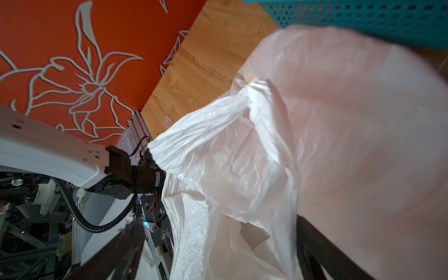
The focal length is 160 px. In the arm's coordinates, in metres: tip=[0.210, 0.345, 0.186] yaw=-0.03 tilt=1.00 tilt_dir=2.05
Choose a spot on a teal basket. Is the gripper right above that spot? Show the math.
Teal basket: pixel (405, 21)
Spot straight below the gripper: (289, 208)
Gap right in the image: about 0.150 m
Gap up in the image: about 0.168 m
Image right, in the arm's axes = (cos(yaw), sin(yaw)) = (cos(-0.03), sin(-0.03)) = (1.000, -0.030)
Image up, in the arm's axes = (-sin(yaw), cos(yaw)) = (0.030, 1.000)
Move = gap right * image right + gap up * image up = 0.150 * (1.000, -0.030) + 0.168 * (0.030, 1.000) = (0.155, 0.164) m
Goal = tip + move = (0.210, 0.345) + (0.155, 0.164) = (0.365, 0.509) m
Length of the move = sqrt(0.155^2 + 0.164^2) = 0.226 m
Lined up (within 0.02 m)? 0.226 >= 0.02, so no
